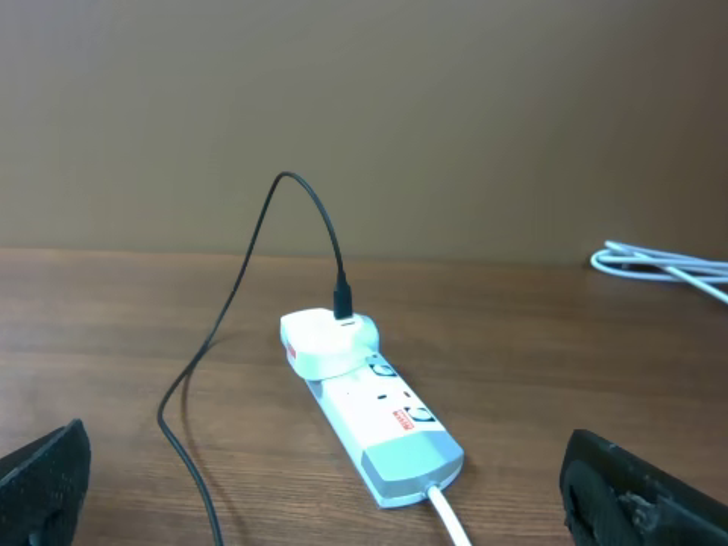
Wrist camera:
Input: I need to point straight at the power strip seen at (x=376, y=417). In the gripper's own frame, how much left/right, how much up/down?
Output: 0.034 m right; 0.160 m down
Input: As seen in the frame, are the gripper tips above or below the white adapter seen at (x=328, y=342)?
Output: below
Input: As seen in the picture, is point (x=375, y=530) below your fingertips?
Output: yes
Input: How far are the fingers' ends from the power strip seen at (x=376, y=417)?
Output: 0.253 m
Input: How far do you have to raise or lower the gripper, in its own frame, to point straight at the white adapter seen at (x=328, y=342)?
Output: 0.130 m down
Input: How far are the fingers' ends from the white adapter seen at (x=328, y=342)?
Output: 0.275 m
